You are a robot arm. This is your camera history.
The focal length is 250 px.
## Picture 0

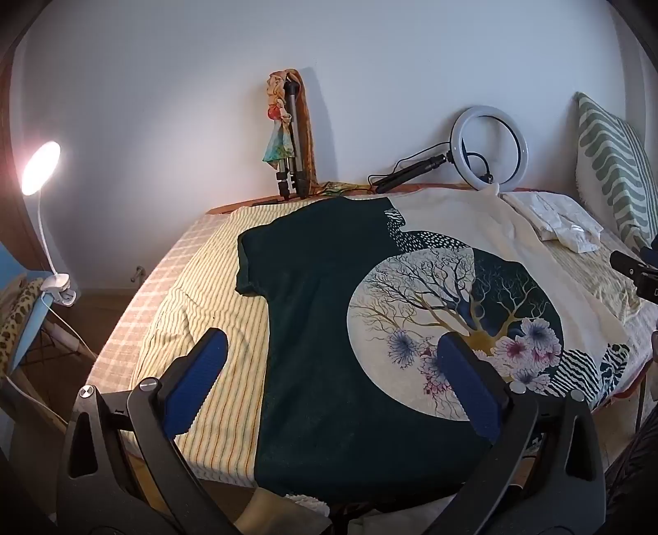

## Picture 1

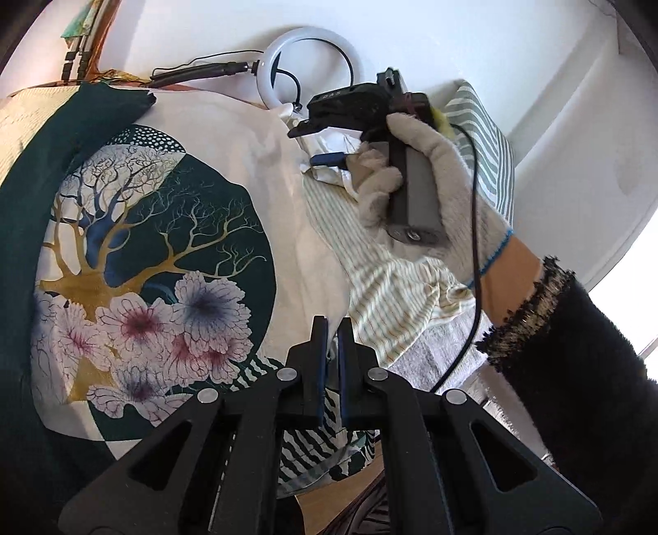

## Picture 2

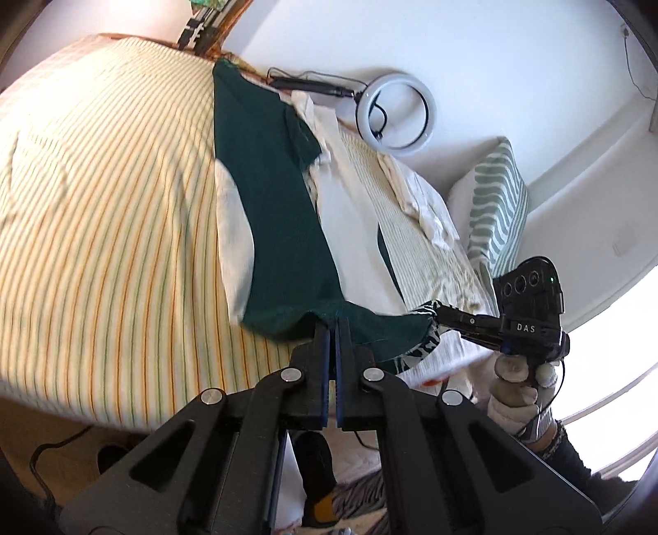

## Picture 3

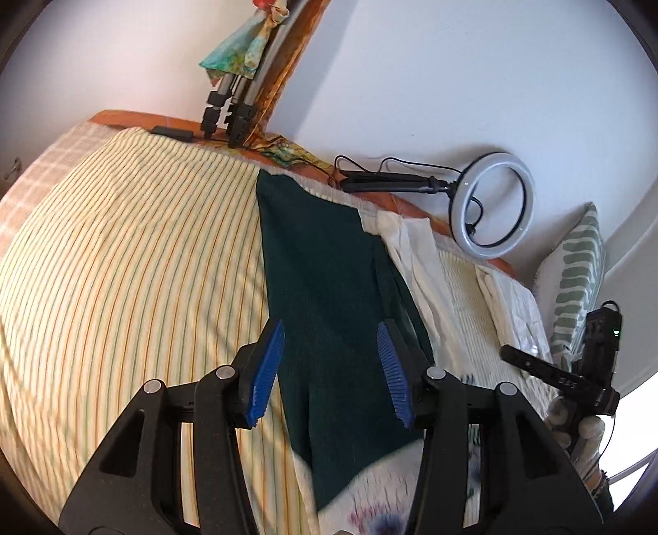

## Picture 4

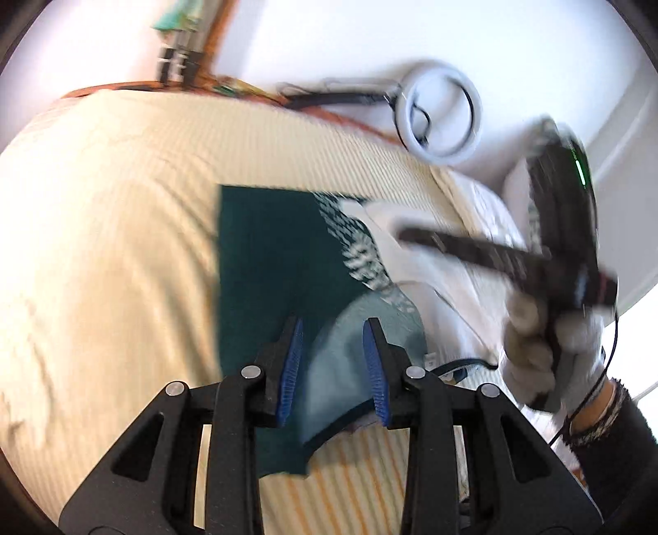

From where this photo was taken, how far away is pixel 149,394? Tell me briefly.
9.5 centimetres, roughly.

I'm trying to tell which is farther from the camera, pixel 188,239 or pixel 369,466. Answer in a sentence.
Pixel 188,239 is further.

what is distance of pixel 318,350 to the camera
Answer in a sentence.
It's 14.8 centimetres away.

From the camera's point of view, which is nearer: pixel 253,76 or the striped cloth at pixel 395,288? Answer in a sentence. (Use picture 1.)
The striped cloth at pixel 395,288 is the nearer one.

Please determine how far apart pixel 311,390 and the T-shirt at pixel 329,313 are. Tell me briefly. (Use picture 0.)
Roughly 9.7 centimetres.

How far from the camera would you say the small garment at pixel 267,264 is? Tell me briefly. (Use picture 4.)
About 17.0 centimetres from the camera.

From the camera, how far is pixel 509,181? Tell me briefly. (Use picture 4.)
65.6 centimetres.

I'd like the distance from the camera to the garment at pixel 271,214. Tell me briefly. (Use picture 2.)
Somewhere near 23.8 centimetres.

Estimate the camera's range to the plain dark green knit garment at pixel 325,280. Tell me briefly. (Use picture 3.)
Around 24.6 centimetres.

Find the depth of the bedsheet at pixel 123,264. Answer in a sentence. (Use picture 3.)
The depth is 15.8 centimetres.

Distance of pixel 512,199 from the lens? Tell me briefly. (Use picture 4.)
64.7 centimetres, roughly.

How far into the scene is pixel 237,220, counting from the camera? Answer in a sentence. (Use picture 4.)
It's roughly 18.3 centimetres from the lens.

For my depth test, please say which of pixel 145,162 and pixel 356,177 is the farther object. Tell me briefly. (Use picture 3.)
Pixel 356,177.

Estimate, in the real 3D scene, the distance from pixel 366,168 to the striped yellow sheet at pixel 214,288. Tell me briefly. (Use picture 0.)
Somewhere around 47.4 centimetres.

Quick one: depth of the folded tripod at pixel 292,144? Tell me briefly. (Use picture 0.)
About 52.8 centimetres.

